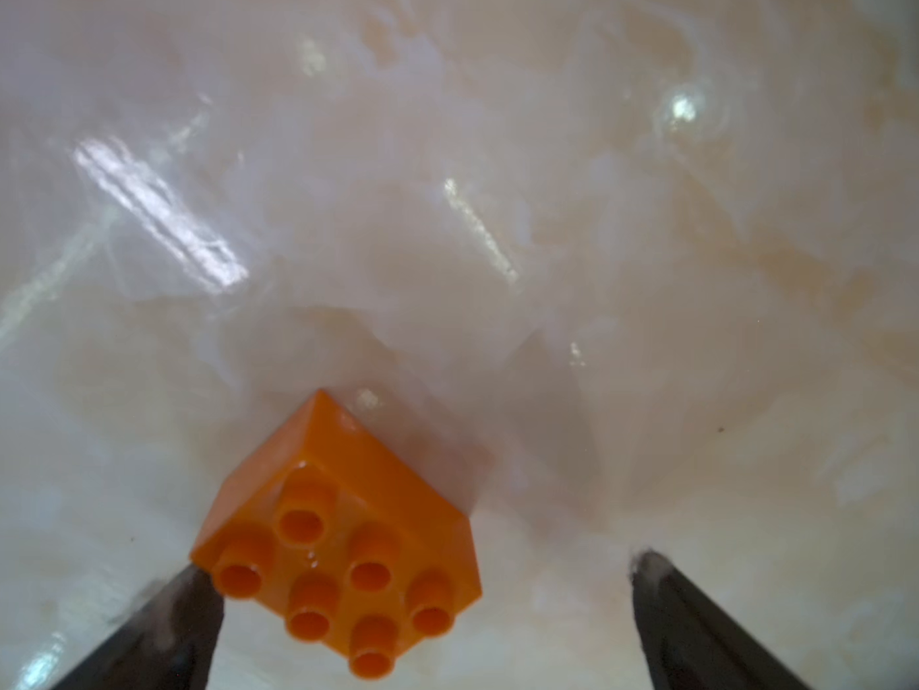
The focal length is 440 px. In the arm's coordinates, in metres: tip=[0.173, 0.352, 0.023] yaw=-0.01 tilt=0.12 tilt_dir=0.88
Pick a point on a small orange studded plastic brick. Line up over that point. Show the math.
Small orange studded plastic brick: pixel (343, 550)
Where the gripper would land: (423, 587)
Offset right in the image ~ -0.015 m
Offset up in the image ~ 0.018 m
Image right, in the arm's axes = (cos(yaw), sin(yaw)) = (cos(-0.01), sin(-0.01)) = (1.000, -0.010)
Image up, in the arm's axes = (-sin(yaw), cos(yaw)) = (0.010, 1.000)
Move = offset right * image right + offset up * image up = -0.015 * (1.000, -0.010) + 0.018 * (0.010, 1.000) = (-0.015, 0.018) m
New position = tip + move = (0.173, 0.352) + (-0.015, 0.018) = (0.158, 0.370) m
Length of the move = sqrt((-0.015)**2 + 0.018**2) = 0.023 m
Already lined up (within 0.02 m)? 0.023 >= 0.02, so no
